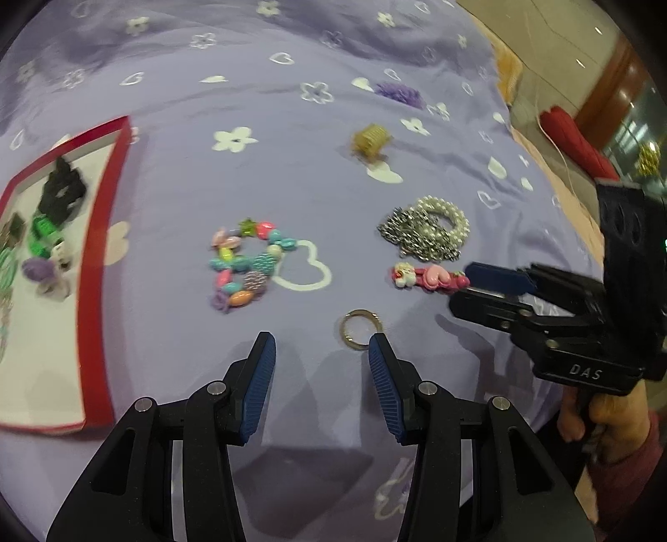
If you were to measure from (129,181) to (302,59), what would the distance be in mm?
356

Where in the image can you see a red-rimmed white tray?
(98, 250)

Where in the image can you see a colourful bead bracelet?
(246, 265)

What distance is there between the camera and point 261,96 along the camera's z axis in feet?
0.835

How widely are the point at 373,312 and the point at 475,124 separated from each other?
64.8 cm

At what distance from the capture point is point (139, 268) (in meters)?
0.137

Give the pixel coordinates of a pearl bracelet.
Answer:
(425,229)

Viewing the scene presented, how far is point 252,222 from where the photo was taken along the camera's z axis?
0.171 m

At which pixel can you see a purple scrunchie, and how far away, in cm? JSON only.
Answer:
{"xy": [398, 92], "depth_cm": 31.2}

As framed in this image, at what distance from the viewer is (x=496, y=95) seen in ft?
1.617

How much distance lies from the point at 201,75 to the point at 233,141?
18.3 centimetres

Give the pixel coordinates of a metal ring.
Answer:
(359, 329)

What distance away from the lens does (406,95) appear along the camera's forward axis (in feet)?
1.026

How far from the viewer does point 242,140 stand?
215 millimetres

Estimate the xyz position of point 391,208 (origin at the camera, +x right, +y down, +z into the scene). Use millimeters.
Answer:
(60, -57, 212)

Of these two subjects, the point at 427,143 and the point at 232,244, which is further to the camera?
the point at 427,143

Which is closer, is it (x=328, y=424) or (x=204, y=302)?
(x=328, y=424)

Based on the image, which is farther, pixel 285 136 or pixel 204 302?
pixel 285 136

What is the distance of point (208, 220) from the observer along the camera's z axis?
166 millimetres

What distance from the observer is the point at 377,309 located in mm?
156

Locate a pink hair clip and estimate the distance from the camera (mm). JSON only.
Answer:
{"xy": [430, 277], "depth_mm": 165}

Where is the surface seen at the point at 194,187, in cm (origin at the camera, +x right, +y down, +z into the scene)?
(-10.1, -6.8, 17.8)

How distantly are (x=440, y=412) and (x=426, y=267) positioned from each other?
136 mm
